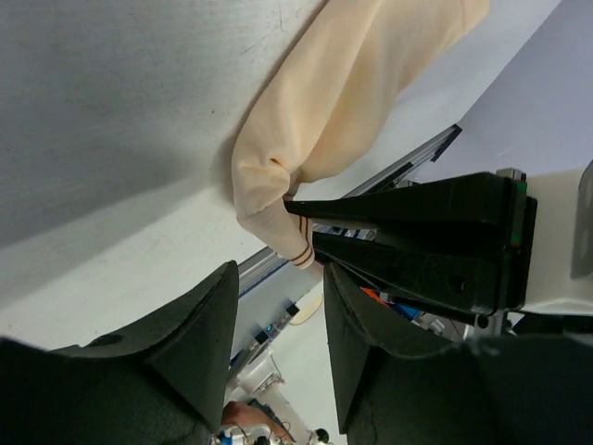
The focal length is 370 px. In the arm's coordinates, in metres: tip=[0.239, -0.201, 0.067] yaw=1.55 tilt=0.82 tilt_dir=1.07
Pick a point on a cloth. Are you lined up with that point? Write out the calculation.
Cloth: at (320, 115)
Going straight down, the gripper lands at: (195, 176)
Error right in the image ≈ 0.060 m
Error up in the image ≈ 0.007 m
Image right, in the arm's axes = (cos(yaw), sin(yaw)) = (cos(1.55), sin(1.55)) = (0.021, 1.000)
Image up, in the arm's axes = (-sin(yaw), cos(yaw)) = (-1.000, 0.021)
Move = error right × image right + error up × image up = 0.060 × (0.021, 1.000) + 0.007 × (-1.000, 0.021) = (-0.006, 0.060) m
New position = tip + move = (0.239, -0.201) + (-0.006, 0.060) = (0.233, -0.141) m
Distance to move = √((-0.006)² + 0.060²) = 0.060 m
Lined up (within 0.02 m)? 0.060 ≥ 0.02, so no
